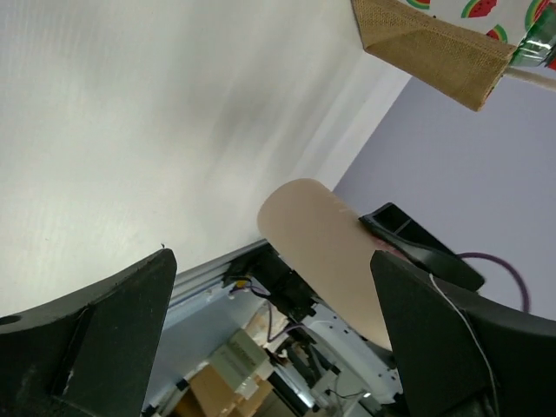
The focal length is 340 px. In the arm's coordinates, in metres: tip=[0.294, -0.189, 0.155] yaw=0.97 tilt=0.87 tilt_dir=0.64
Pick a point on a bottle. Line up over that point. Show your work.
Bottle: at (530, 56)
Going straight down, the gripper lands at: (88, 90)
Gap right in the image ≈ 0.327 m
Gap up in the image ≈ -0.076 m (as if seen from straight overhead; perspective puts the point's pixel above the landing spot)
Image right, in the arm's axes = (cos(yaw), sin(yaw)) = (cos(0.97), sin(0.97)) = (0.565, 0.825)
Image up, in the arm's axes = (-sin(yaw), cos(yaw)) = (-0.825, 0.565)
Move = gap right × image right + gap up × image up = 0.327 × (0.565, 0.825) + (-0.076) × (-0.825, 0.565) = (0.247, 0.227) m
Goal = tip + move = (0.294, -0.189) + (0.247, 0.227) = (0.541, 0.038) m
Distance to move = √(0.247² + 0.227²) = 0.335 m
Lined up before the move (within 0.02 m)? 0.335 ≥ 0.02, so no
